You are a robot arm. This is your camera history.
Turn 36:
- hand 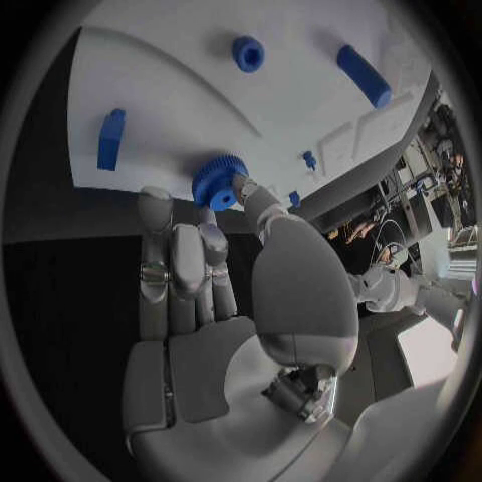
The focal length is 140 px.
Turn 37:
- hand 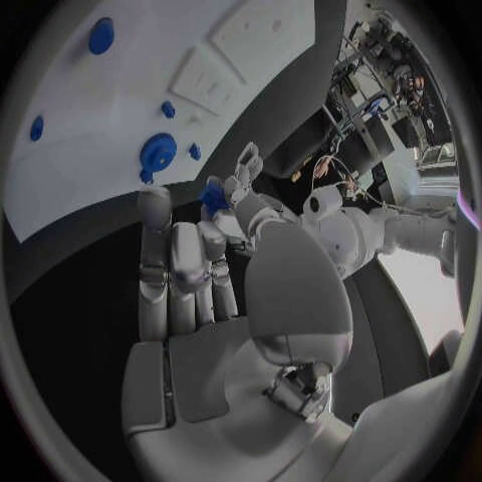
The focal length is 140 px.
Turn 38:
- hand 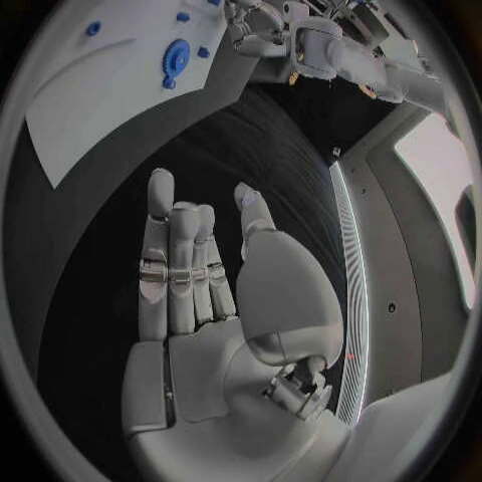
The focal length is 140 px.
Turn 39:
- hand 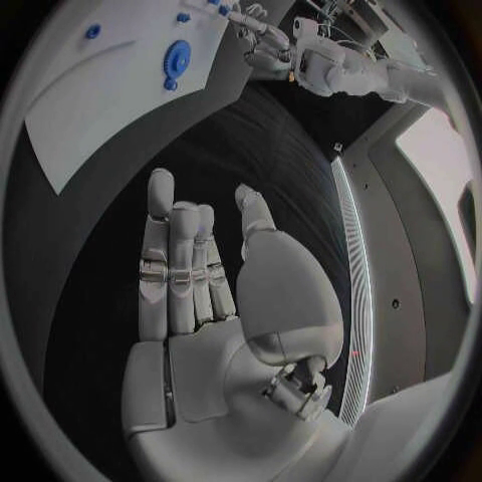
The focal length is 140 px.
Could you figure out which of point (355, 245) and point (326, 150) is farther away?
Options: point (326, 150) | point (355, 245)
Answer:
point (326, 150)
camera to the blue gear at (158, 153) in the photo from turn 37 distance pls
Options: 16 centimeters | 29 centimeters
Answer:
16 centimeters
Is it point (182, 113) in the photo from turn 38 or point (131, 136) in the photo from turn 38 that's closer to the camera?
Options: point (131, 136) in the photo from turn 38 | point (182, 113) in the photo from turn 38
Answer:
point (131, 136) in the photo from turn 38
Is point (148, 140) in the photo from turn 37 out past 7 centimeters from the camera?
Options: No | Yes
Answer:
Yes
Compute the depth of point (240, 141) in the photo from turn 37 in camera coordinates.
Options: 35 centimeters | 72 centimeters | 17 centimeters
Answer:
35 centimeters
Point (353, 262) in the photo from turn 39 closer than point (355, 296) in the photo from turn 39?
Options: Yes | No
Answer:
No
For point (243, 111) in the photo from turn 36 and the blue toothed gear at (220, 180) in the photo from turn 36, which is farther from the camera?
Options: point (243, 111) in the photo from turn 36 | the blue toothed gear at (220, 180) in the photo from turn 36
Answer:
the blue toothed gear at (220, 180) in the photo from turn 36
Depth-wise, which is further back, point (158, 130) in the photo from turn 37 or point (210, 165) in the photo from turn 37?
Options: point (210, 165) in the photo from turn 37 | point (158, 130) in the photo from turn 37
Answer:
point (210, 165) in the photo from turn 37
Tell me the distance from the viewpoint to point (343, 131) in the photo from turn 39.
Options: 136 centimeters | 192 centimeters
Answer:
192 centimeters
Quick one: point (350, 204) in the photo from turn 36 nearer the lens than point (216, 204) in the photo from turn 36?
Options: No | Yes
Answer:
No
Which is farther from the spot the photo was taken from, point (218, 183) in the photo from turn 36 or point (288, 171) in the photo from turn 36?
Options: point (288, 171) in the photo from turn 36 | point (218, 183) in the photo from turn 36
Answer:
point (288, 171) in the photo from turn 36
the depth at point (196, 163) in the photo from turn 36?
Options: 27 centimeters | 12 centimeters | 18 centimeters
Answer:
12 centimeters
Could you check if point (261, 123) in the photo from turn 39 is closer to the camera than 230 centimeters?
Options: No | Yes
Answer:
Yes
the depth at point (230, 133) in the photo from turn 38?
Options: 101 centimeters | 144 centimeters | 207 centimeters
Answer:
101 centimeters
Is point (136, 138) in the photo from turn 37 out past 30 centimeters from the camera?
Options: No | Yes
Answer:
No
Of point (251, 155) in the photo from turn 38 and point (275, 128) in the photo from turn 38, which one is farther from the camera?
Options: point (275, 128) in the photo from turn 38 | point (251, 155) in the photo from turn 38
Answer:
point (275, 128) in the photo from turn 38
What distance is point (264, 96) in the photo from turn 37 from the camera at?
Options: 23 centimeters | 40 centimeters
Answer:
23 centimeters
